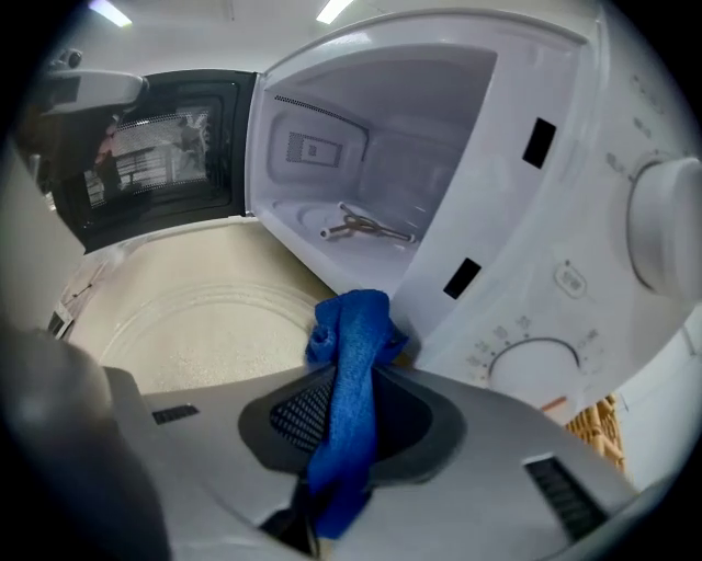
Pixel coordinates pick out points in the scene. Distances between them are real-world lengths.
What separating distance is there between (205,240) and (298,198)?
183mm

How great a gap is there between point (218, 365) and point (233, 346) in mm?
19

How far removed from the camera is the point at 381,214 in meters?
0.367

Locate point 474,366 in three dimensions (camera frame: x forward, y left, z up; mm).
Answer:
(61, -55, -39)

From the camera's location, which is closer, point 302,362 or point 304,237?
point 302,362

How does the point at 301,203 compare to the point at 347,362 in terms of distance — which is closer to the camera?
the point at 347,362

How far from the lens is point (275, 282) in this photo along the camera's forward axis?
178mm

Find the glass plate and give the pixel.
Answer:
(192,330)

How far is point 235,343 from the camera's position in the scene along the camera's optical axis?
0.116m

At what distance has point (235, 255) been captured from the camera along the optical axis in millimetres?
194

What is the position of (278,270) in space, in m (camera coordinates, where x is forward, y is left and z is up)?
(0.195, 0.093, 0.013)

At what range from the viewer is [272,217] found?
0.708 ft

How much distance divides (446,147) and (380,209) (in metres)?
0.199

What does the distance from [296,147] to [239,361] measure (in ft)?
1.137

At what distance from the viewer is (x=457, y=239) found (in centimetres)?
7.9

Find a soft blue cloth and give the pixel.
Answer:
(351, 330)

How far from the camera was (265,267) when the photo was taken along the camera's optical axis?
19.2cm

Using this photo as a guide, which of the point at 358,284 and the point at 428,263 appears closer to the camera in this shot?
the point at 428,263

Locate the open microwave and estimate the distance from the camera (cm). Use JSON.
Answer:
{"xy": [395, 144], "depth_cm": 29.6}

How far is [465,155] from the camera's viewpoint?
0.202ft
